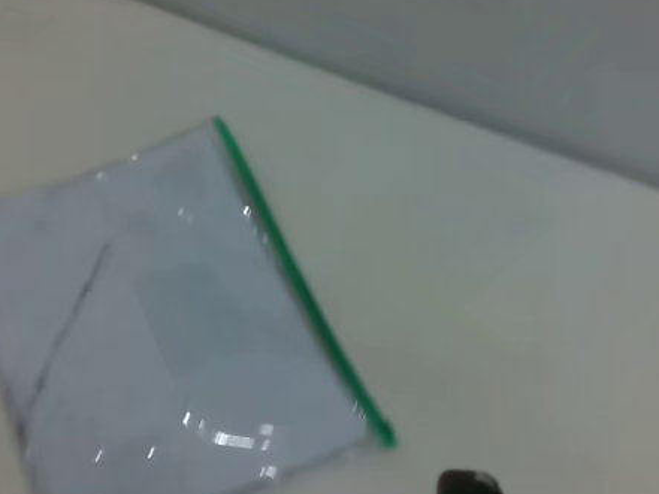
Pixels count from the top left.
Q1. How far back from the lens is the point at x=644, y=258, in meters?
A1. 0.752 m.

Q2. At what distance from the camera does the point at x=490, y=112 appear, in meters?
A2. 0.796 m.

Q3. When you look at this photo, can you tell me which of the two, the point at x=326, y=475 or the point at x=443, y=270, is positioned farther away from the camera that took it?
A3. The point at x=443, y=270.

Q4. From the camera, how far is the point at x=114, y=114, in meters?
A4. 0.796 m.

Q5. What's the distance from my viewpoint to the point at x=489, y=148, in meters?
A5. 0.817 m.

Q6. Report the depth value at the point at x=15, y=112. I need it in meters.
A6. 0.785 m.

